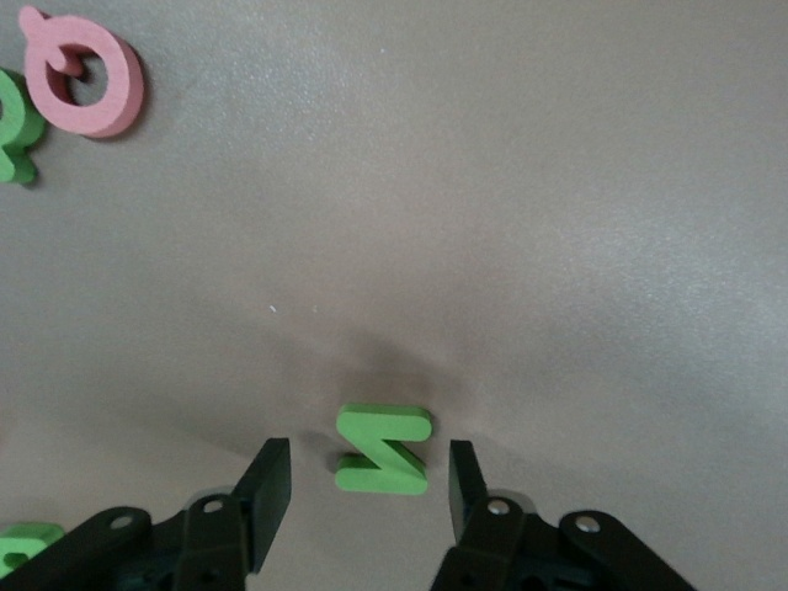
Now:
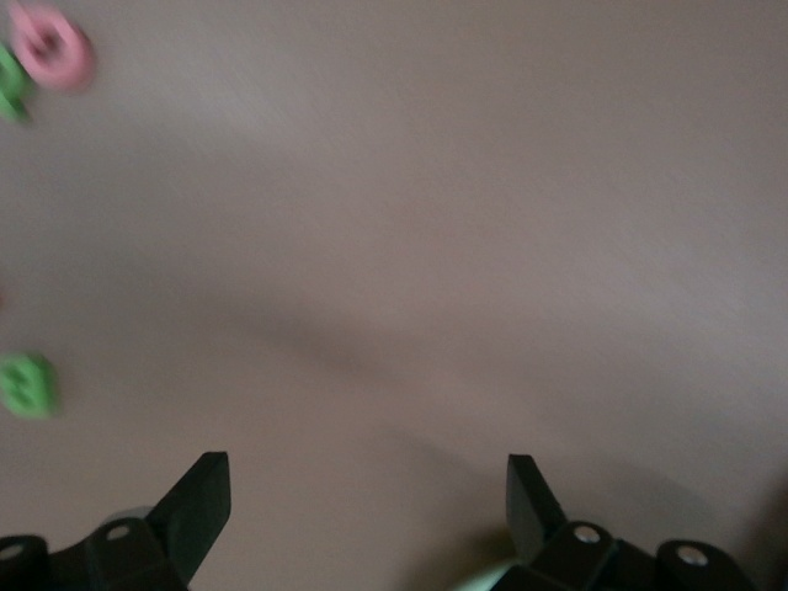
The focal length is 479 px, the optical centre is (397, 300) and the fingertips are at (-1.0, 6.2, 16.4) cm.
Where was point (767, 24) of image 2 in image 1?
out of view
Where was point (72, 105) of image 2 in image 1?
[109, 158]
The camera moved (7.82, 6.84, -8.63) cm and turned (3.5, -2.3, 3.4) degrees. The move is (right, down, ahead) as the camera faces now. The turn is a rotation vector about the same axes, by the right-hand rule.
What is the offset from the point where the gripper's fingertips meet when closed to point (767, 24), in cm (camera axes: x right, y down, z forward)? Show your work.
Same point in image 1: out of view, so can't triangulate
Depth ≈ 21.5 cm
Right of the camera = (x − centre x) × depth ÷ focal length = (767 − 397) × 21.5 ÷ 479 = 16.6 cm
Down from the camera = (y − centre y) × depth ÷ focal length = (24 − 300) × 21.5 ÷ 479 = -12.4 cm
From the fingertips = (right, down, depth) − fingertips = (16.6, -12.4, 21.5) − (-1.0, 6.2, 16.4) = (17.6, -18.6, 5.1) cm
If I closed now, would that point be between the fingertips? no
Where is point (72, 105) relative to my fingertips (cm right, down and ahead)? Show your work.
Same point in image 1: (109, 158)
Lens distortion: small
With the camera's turn undone = (109, 158) rotated by (-3.5, 2.3, -3.4) degrees = (132, 208)
Disparity in y = 208 − 105 = 103 px
Pixels from centre = 208 − 300 = -92 px
Depth = (focal length × move down − pixels from centre × move ahead) ÷ disparity = (479 × 6.84 − (-92) × (-8.63)) ÷ 103 = (3276.36 − 793.96) ÷ 103 = 2482.4 ÷ 103 = 24.1 cm
Right of the camera ≈ -16.6 cm
Down from the camera ≈ -10.0 cm
From the fingertips = (right, down, depth) − fingertips = (-16.6, -10.0, 24.1) − (-1.0, 6.2, 16.4) = (-15.6, -16.2, 7.7) cm
If I closed now, would that point be between the fingertips? no
